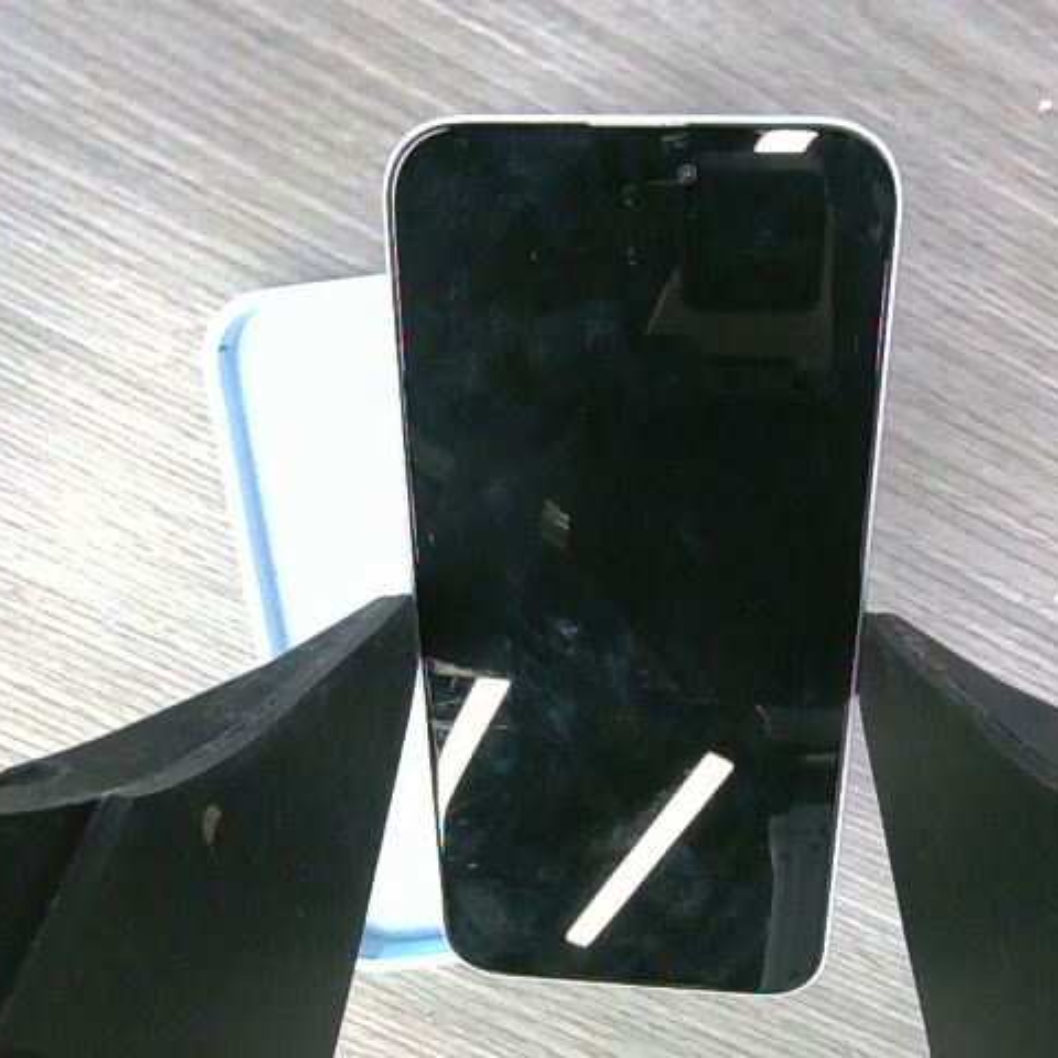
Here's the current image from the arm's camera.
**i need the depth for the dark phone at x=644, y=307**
Roughly 5.0 in.

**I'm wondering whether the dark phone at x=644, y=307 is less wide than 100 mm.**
yes

